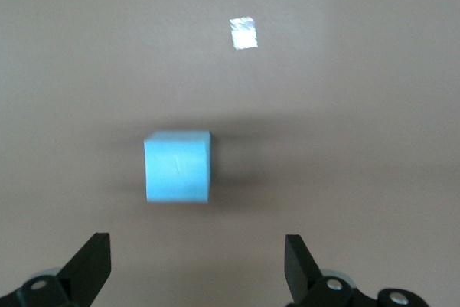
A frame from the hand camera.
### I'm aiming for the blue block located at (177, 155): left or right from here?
Compared with the jaws, the blue block located at (177, 155) is off to the left.

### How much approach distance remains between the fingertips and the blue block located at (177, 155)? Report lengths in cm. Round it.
The remaining forward travel before the fingers are even with the blue block located at (177, 155) is 12 cm.

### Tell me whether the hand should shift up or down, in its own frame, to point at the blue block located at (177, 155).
To aim directly at the blue block located at (177, 155), the end effector must shift, in its own frame, up.

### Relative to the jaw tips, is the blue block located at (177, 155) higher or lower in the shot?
In the shot, the blue block located at (177, 155) appears higher than the jaw tips.

